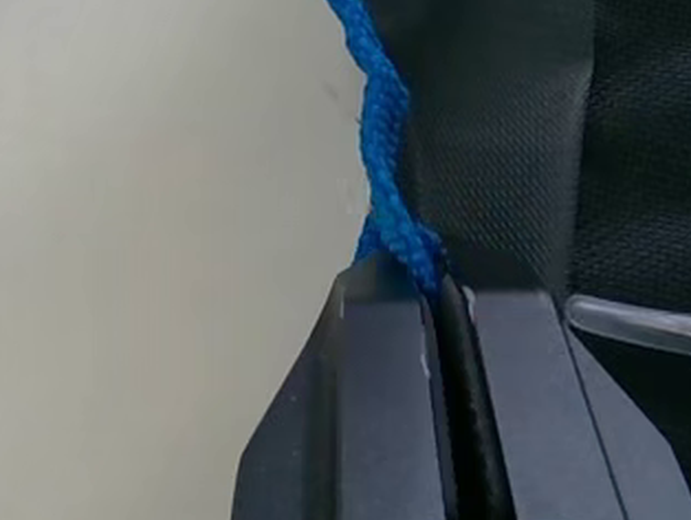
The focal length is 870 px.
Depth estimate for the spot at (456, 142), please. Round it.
Roughly 0.11 m from the viewpoint.
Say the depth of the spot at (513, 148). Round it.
0.11 m.
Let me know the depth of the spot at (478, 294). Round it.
Approximately 0.08 m.
